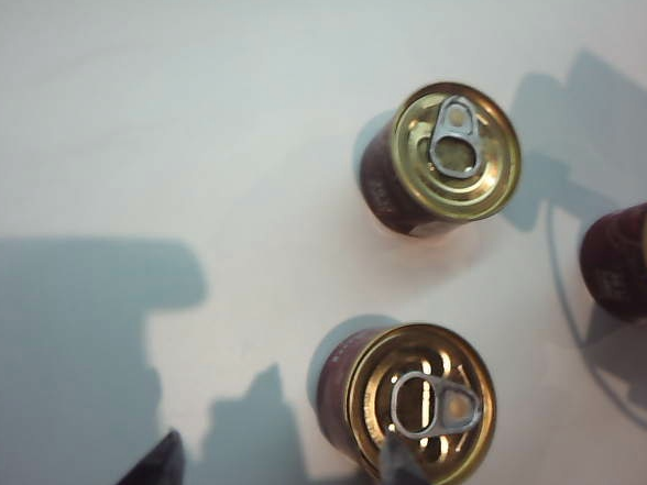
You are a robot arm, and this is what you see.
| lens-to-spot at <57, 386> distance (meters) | 0.167 |
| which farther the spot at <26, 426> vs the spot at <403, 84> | spot at <403, 84> |
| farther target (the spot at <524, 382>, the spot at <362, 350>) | spot at <524, 382> |
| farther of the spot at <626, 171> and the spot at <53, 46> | spot at <626, 171> |
